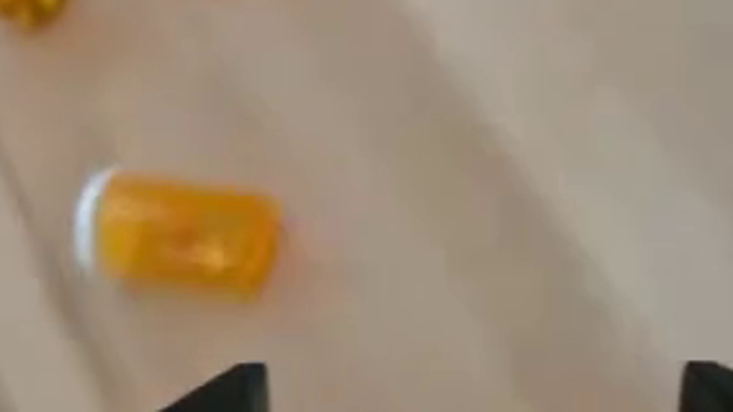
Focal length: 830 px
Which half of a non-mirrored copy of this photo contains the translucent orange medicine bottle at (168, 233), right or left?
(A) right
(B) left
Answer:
(B)
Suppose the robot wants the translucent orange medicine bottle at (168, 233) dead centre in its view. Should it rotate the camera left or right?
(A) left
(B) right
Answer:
(A)
